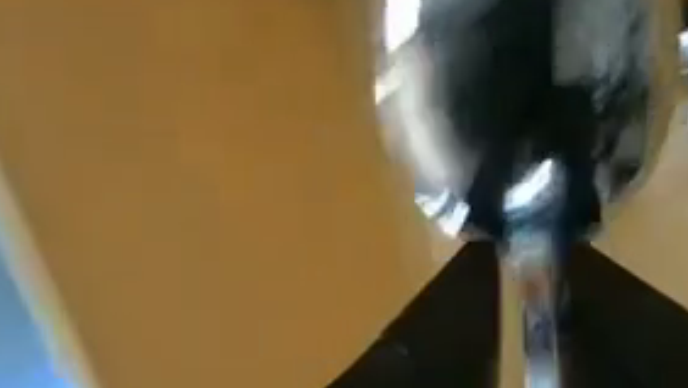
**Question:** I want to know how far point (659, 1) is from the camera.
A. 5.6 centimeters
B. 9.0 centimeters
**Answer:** B. 9.0 centimeters

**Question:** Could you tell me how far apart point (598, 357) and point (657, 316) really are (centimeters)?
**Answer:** 0.7 centimeters

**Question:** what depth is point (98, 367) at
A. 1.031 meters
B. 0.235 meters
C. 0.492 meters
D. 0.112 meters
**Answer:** D. 0.112 meters

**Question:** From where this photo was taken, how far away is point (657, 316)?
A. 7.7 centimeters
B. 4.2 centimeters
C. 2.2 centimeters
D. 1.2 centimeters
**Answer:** A. 7.7 centimeters

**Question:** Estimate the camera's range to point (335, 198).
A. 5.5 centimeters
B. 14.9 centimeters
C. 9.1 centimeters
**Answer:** B. 14.9 centimeters

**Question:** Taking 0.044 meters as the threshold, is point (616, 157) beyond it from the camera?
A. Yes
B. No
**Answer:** A. Yes

